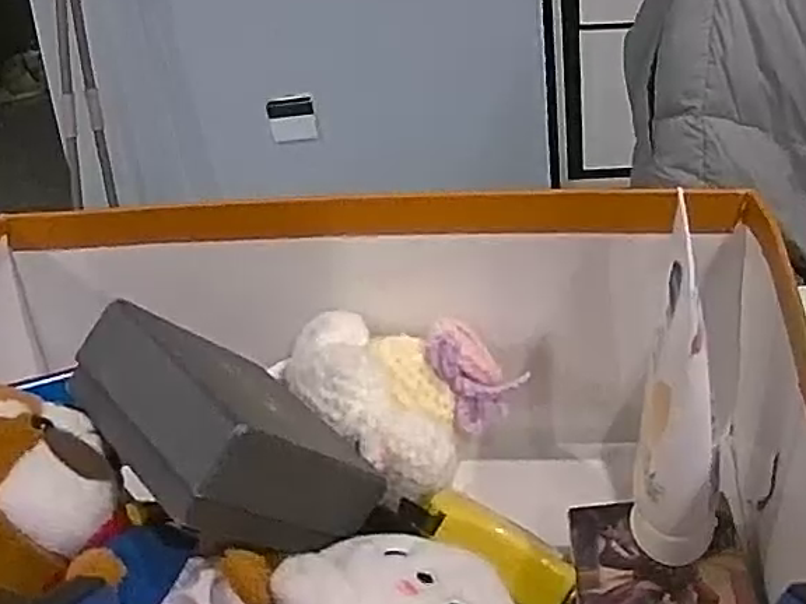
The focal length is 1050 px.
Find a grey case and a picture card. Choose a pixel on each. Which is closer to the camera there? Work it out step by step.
Grey case: pixel (217, 435), depth ≈ 26.9 cm
Picture card: pixel (651, 589), depth ≈ 32.8 cm
Comparison: 26.9 < 32.8
Answer: grey case
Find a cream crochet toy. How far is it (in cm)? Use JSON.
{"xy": [385, 393], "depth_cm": 35.8}
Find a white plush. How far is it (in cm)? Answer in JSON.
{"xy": [399, 589], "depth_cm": 28.4}
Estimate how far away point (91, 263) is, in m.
0.399
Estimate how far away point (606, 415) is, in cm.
41.7
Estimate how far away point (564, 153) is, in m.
1.985
